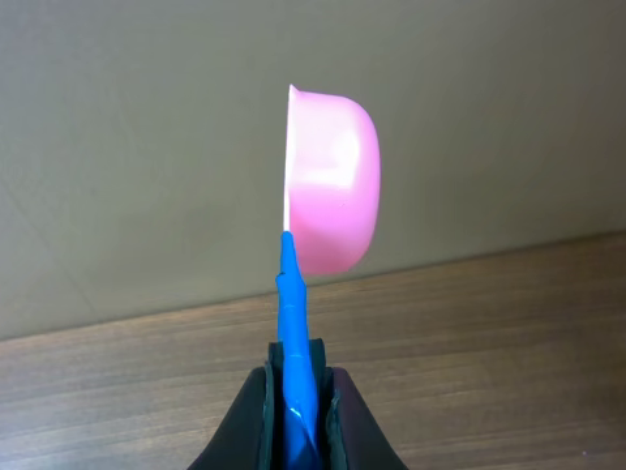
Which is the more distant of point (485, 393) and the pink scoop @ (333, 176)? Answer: Point (485, 393).
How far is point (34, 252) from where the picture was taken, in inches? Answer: ~18.5 inches.
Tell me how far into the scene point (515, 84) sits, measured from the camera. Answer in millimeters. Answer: ~416 millimeters.
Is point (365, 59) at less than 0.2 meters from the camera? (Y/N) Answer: N.
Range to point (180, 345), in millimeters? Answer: ~522 millimeters.
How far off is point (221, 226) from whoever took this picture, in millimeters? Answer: ~483 millimeters.
